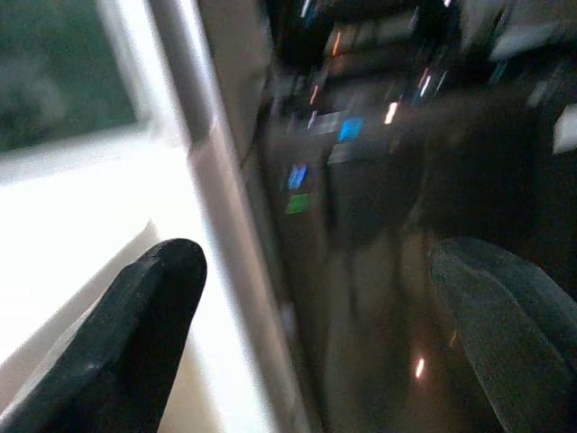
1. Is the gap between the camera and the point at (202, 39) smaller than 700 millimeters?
yes
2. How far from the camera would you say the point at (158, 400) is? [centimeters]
Roughly 7.3 centimeters.
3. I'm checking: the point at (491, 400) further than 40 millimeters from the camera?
yes
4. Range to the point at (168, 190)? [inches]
The depth is 16.2 inches.
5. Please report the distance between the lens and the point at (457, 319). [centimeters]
Maybe 8.9 centimeters.
